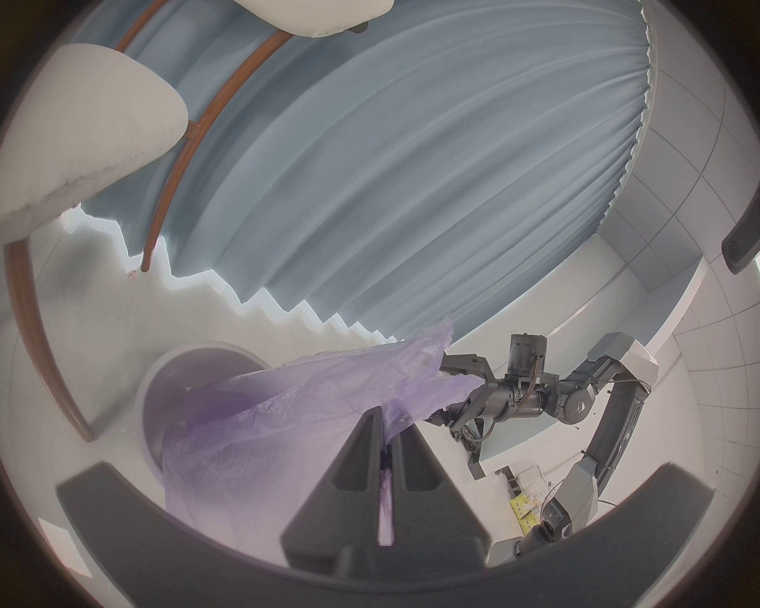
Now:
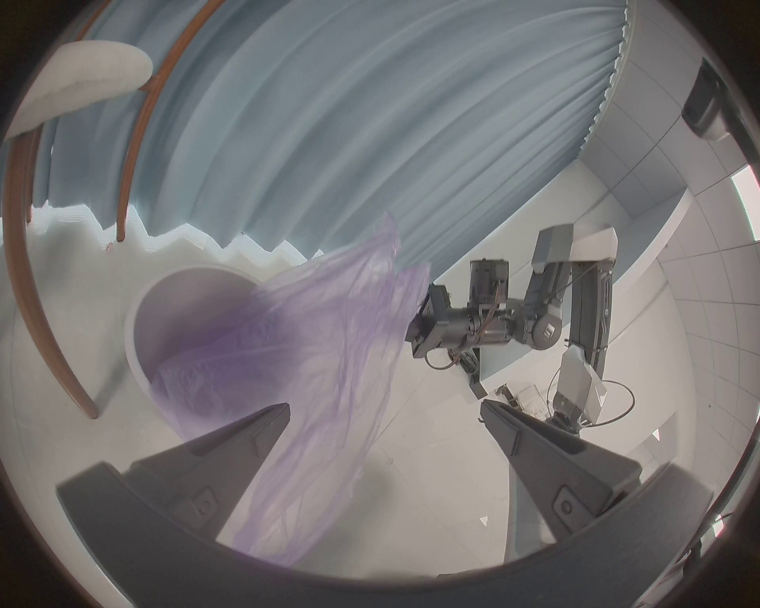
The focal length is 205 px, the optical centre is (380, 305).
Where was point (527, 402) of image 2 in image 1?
[528, 483]
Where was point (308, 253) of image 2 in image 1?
[324, 315]
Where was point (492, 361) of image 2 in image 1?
[498, 440]
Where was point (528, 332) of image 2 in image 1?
moved
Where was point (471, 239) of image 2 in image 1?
[488, 311]
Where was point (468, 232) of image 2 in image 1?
[485, 305]
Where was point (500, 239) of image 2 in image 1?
[518, 310]
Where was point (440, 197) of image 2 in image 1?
[461, 273]
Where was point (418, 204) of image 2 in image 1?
[438, 279]
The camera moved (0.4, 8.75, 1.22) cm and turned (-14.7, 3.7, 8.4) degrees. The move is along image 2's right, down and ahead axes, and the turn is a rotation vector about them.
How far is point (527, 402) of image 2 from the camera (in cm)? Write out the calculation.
In image 1: (528, 483)
Lens distortion: too large to triangulate
Estimated depth ≈ 196.9 cm
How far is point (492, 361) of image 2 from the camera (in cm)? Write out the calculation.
In image 1: (498, 440)
Lens distortion: too large to triangulate
Estimated depth ≈ 159.6 cm
